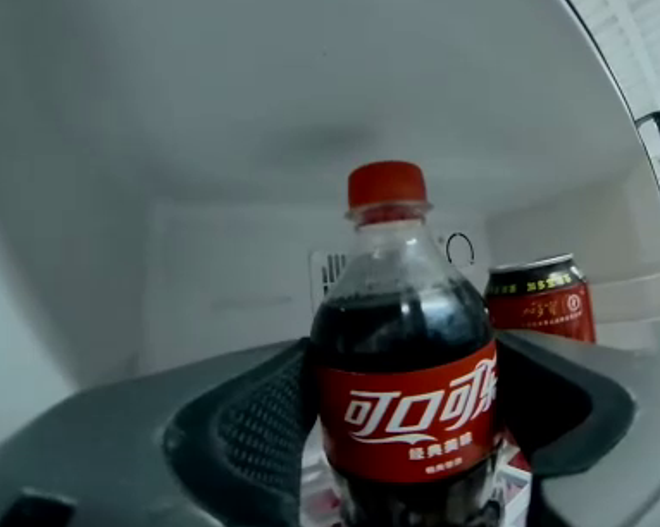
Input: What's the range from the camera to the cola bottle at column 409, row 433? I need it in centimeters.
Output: 6.6 cm.
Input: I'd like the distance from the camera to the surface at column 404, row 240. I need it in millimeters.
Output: 75 mm.
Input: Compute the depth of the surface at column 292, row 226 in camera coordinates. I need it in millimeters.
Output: 199 mm.
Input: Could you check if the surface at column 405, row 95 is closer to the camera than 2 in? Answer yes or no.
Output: No.
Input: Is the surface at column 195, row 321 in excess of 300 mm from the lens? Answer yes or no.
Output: No.
